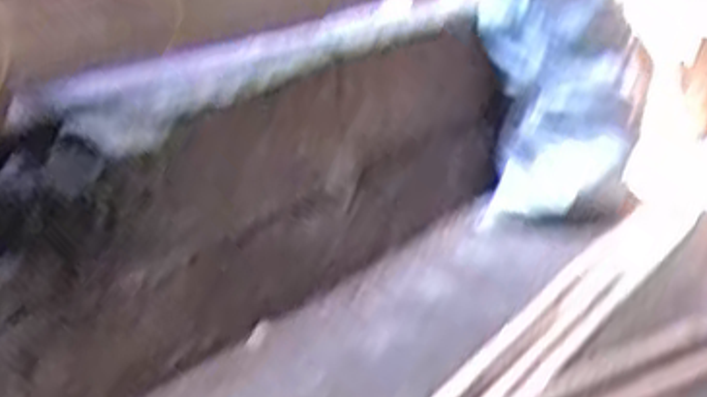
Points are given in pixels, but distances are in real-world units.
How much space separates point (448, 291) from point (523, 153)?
1.079 ft

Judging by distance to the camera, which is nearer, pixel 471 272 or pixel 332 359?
pixel 332 359

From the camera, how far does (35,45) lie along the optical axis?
743mm

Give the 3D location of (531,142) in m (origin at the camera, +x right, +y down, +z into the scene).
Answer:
(0.280, -0.088, 1.906)

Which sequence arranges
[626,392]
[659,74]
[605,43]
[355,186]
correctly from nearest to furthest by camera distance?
[626,392], [355,186], [605,43], [659,74]

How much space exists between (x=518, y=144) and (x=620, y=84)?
0.18 metres

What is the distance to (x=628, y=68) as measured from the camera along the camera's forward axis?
1.88 metres

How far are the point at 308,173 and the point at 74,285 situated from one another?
40.3cm

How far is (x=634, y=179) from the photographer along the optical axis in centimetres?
215.8

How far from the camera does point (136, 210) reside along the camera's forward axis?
1.29m

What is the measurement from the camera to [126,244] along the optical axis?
1.29 m

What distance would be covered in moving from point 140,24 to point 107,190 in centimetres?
42.7

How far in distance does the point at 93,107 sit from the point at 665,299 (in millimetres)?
817

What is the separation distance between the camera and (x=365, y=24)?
1628 millimetres

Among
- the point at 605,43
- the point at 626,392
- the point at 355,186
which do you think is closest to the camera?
the point at 626,392

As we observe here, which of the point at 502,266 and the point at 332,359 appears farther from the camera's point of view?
the point at 502,266

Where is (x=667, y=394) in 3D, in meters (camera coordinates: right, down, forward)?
(0.368, 0.231, 1.430)

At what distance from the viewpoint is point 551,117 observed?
1.88 metres

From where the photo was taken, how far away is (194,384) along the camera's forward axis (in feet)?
4.54

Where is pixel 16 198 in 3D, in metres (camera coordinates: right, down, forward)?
(-0.339, 0.000, 1.175)

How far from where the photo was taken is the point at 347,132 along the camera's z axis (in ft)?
5.33

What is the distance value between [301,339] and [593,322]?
1.242 ft
